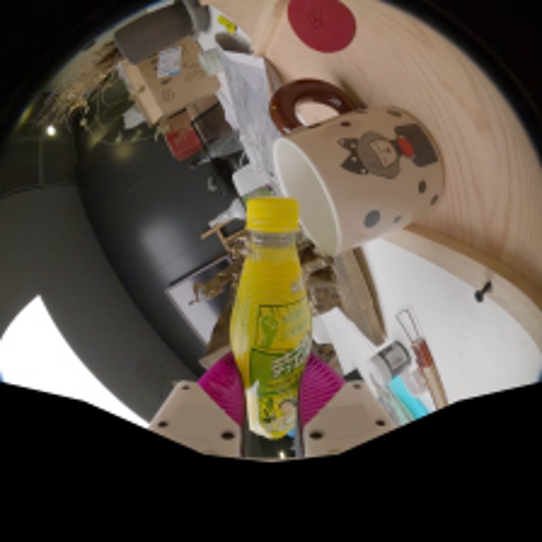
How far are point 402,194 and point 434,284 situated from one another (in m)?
0.12

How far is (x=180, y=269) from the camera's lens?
7.716ft

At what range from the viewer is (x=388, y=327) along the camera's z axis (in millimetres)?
314

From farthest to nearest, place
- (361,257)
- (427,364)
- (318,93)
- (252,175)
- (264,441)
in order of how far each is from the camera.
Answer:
(264,441) → (252,175) → (361,257) → (427,364) → (318,93)

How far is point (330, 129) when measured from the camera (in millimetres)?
91

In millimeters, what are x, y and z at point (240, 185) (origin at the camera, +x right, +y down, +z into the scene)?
(-231, -644, 1503)

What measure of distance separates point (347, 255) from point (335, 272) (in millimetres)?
90

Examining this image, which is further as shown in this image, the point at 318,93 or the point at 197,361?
the point at 197,361

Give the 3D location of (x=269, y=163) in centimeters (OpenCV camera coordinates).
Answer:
(-0.4, -26.6, 48.0)

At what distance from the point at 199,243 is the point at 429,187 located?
7.837 ft

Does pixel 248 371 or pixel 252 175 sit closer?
pixel 248 371

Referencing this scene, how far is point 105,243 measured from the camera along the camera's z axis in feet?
6.82

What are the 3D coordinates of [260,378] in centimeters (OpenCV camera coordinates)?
(-0.7, 6.3, 11.3)

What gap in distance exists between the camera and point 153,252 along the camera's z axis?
7.344 feet

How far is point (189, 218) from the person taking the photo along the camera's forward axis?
218.6cm

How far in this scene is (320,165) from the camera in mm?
87

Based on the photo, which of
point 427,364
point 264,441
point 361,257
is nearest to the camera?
point 427,364

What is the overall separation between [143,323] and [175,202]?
160.0 centimetres

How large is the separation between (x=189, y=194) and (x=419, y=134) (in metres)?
2.37

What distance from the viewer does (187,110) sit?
133.9 centimetres

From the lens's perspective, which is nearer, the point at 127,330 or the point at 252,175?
the point at 252,175

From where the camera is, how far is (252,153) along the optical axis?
60.0 cm

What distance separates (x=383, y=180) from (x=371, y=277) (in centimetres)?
24.4
